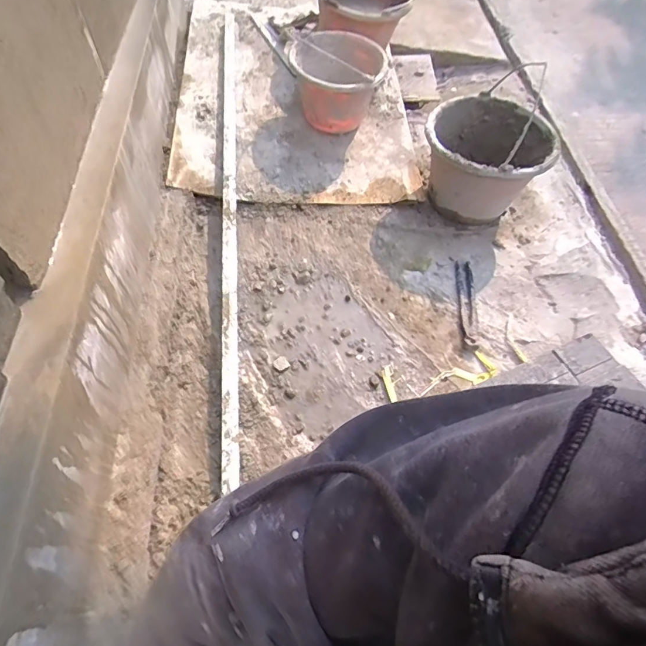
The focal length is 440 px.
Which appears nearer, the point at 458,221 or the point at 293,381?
the point at 293,381

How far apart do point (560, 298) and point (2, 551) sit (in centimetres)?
98.6

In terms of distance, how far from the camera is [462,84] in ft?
4.232

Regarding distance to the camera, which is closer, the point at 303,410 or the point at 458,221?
the point at 303,410

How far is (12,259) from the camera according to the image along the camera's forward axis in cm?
52.6

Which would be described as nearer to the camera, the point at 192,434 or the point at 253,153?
the point at 192,434

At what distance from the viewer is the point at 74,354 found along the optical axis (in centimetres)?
55.2

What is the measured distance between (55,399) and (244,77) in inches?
39.04

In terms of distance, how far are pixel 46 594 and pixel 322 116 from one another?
1047 mm

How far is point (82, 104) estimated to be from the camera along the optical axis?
2.398 feet

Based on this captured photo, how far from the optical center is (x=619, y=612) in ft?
0.379

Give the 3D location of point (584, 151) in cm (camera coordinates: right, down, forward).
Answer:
(68.2, -44.8, 113.9)

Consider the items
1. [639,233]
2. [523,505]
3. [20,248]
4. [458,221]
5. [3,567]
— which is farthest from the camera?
[639,233]

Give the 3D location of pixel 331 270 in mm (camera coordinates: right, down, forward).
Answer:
(18, -111, 926)

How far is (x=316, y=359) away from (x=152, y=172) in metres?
0.512

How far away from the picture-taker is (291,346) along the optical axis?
32.93 inches

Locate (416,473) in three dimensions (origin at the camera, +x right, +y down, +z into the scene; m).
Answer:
(0.040, 0.065, 0.190)

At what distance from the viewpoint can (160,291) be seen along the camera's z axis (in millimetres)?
813

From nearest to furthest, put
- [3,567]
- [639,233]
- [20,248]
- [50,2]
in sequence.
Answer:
1. [3,567]
2. [20,248]
3. [50,2]
4. [639,233]

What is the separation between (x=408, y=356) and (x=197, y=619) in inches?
24.68

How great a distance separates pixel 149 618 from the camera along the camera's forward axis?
262 mm

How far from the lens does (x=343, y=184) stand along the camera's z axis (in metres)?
1.043

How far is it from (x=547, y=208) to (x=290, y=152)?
627 mm
